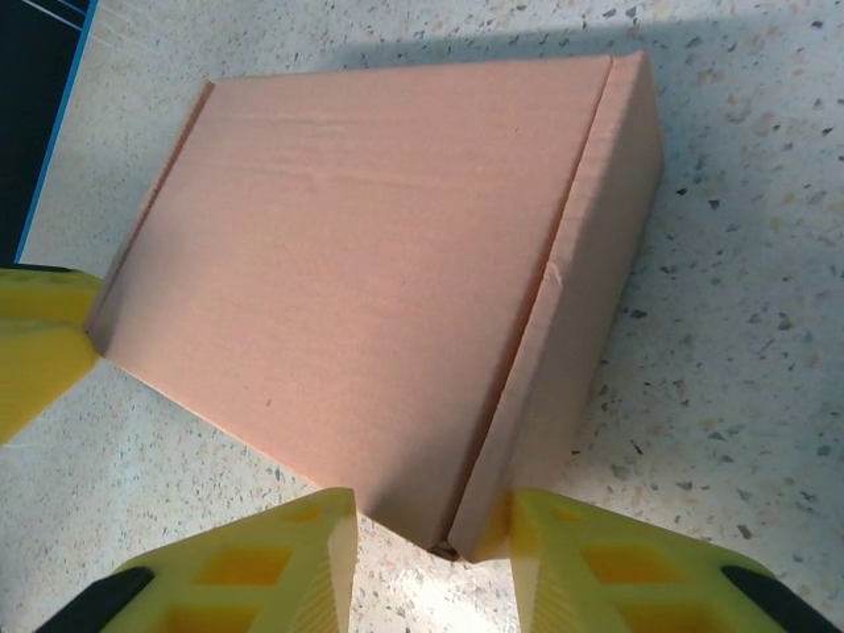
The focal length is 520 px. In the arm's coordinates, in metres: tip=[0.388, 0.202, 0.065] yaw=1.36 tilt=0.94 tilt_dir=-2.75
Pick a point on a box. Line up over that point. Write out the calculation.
Box: pixel (371, 269)
Where the gripper would land: (431, 513)
Error right in the picture ≈ -0.016 m
Error up in the picture ≈ 0.051 m
Picture right, in the arm's axes = (cos(yaw), sin(yaw)) = (cos(1.36), sin(1.36)) = (0.209, 0.978)
Picture up, in the arm's axes = (-sin(yaw), cos(yaw)) = (-0.978, 0.209)
Move = error right × picture right + error up × picture up = -0.016 × (0.209, 0.978) + 0.051 × (-0.978, 0.209) = (-0.053, -0.005) m
Goal = tip + move = (0.388, 0.202) + (-0.053, -0.005) = (0.335, 0.197) m
Distance to move = √((-0.053)² + (-0.005)²) = 0.053 m
Already lined up (within 0.02 m)? 0.053 ≥ 0.02, so no
